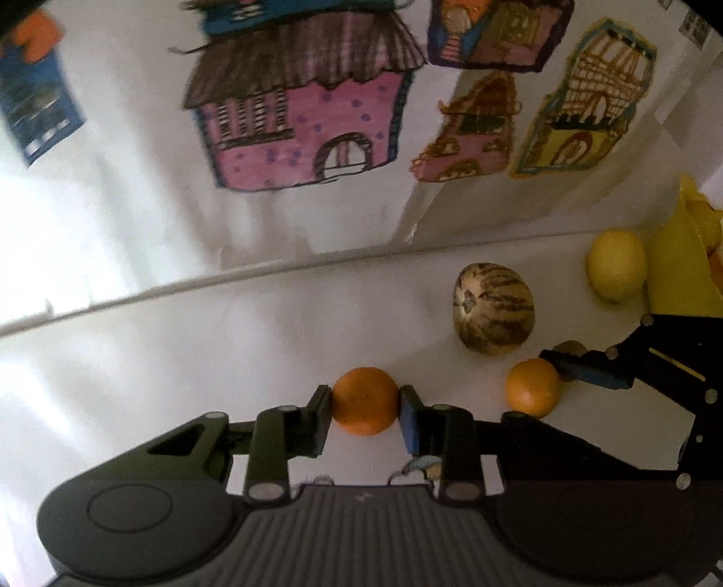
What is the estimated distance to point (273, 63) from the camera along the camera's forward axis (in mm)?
80

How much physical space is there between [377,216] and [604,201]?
8.31 inches

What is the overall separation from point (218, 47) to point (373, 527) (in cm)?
12.7

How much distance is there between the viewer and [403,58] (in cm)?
8.6

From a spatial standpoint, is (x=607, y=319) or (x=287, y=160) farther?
(x=607, y=319)

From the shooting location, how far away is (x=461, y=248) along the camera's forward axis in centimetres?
22.2

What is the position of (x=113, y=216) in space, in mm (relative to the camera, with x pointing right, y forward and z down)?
(-104, 106, -40)

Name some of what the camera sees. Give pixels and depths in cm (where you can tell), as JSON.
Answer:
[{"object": "redder orange", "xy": [365, 400], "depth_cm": 14.1}, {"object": "small brownish fruit", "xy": [570, 348]}, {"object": "lemon", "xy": [617, 264], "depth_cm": 20.2}, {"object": "yellow container", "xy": [678, 280]}, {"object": "white table", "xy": [181, 361], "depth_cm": 16.5}]

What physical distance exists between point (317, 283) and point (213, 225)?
0.077 meters

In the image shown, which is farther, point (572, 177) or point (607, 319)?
point (607, 319)

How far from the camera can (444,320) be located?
200mm

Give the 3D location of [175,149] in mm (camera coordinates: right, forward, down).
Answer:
(-69, 97, -60)

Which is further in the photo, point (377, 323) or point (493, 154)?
point (377, 323)

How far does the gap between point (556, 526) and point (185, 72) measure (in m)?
0.148

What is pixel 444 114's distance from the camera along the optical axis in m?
0.108

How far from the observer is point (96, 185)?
0.093 metres

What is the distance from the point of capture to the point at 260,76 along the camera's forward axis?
8.4 centimetres

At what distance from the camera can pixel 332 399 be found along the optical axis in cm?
14.6
